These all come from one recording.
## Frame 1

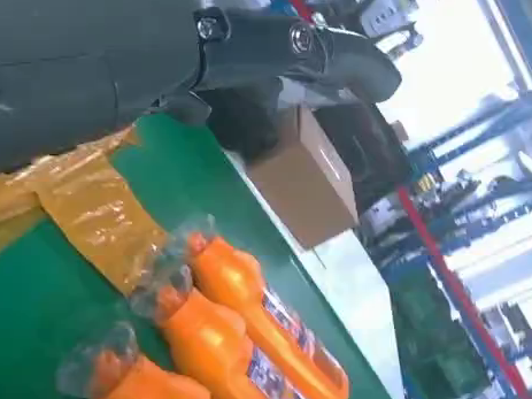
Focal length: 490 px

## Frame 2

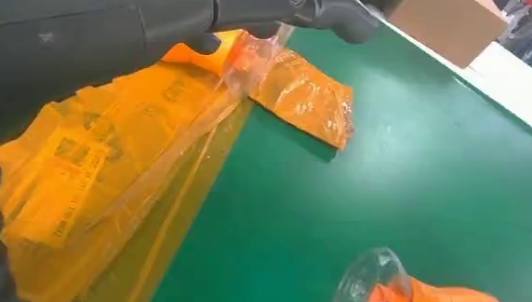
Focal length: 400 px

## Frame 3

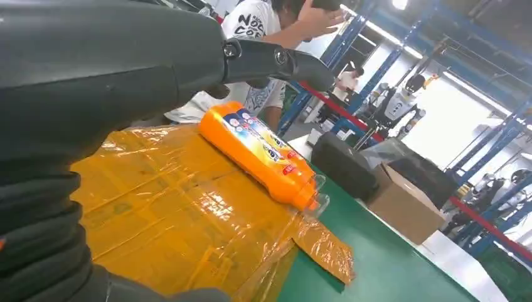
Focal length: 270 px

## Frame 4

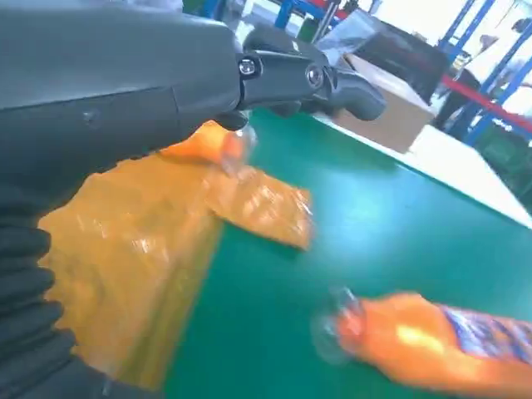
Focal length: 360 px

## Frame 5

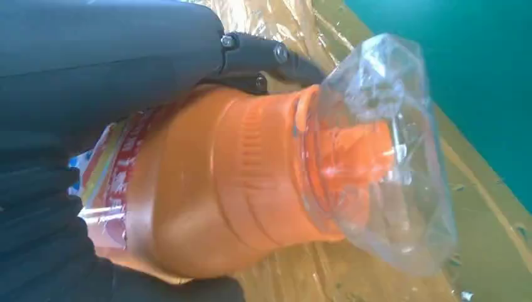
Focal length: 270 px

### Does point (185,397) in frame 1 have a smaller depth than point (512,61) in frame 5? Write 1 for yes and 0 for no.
0

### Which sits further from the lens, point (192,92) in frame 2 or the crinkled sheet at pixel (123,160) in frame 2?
Point (192,92) in frame 2.

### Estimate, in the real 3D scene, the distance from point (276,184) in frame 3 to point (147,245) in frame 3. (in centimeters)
25.9 centimeters.

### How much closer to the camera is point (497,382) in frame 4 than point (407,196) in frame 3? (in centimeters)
54.5 centimeters.

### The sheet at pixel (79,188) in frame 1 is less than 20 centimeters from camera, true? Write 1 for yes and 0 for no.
0

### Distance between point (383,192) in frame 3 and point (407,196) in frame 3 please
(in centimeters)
6.9 centimeters.

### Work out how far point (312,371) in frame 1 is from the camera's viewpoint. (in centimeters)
53.3 centimeters.

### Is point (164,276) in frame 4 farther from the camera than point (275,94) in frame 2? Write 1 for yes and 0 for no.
0

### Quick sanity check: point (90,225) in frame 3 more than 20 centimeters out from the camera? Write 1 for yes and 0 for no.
1

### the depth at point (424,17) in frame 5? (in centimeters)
14.6 centimeters.

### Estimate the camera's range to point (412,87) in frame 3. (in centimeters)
293.4 centimeters.

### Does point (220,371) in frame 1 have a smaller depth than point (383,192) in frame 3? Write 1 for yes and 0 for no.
1

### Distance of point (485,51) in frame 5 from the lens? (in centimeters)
12.0 centimeters.

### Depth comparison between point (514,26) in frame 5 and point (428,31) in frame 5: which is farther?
Point (428,31) in frame 5.

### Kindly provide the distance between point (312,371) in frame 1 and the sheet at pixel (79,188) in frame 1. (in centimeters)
30.8 centimeters.

